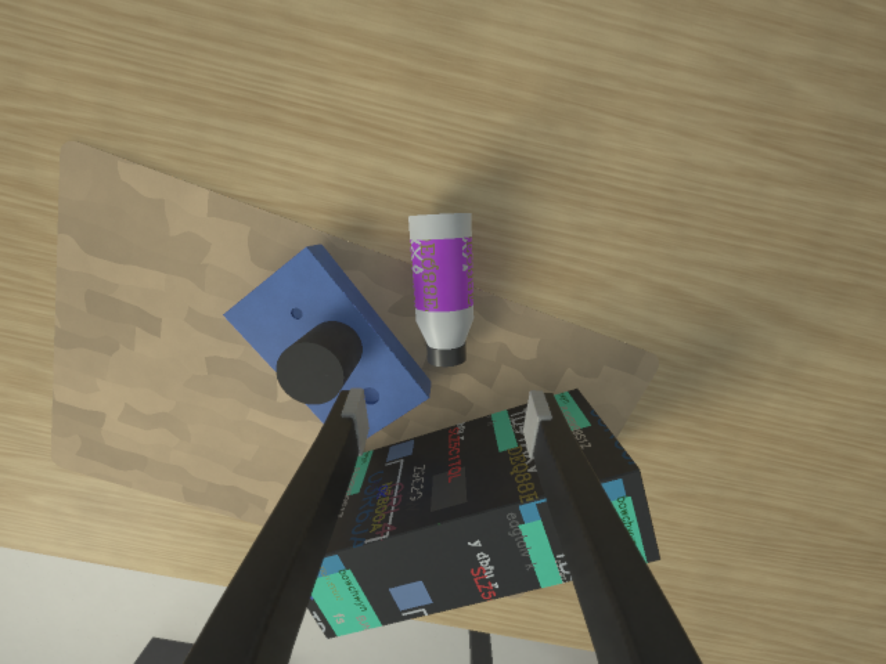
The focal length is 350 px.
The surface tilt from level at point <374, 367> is 0°.
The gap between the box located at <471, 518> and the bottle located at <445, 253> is 0.064 metres.
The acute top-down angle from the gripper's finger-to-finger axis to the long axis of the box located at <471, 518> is 20°.
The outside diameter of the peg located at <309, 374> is 0.041 metres.
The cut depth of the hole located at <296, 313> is 0.003 metres.
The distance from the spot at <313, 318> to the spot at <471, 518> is 0.169 metres.
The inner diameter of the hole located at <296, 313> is 0.008 metres.
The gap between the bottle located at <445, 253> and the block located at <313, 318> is 0.015 metres.
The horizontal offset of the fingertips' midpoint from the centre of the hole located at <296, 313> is 0.109 metres.
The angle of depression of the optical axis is 73°.
